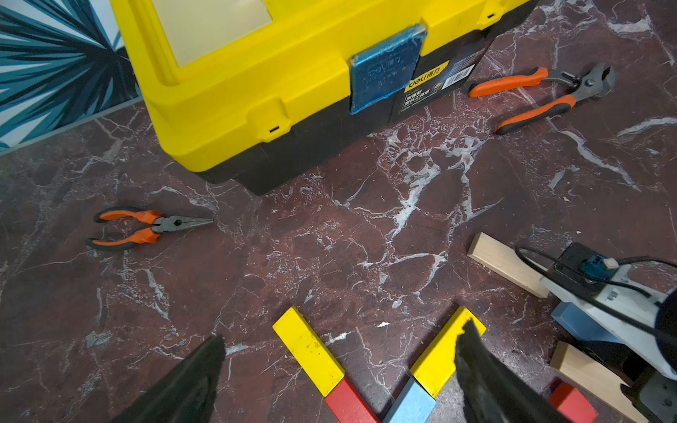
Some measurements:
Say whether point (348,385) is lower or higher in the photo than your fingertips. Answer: In the photo, point (348,385) appears lower than the fingertips.
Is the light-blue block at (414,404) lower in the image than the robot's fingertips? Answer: Yes.
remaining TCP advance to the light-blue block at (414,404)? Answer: About 7.3cm along the axis.
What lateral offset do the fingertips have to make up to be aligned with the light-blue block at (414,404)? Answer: Probably 8.0cm to the right.
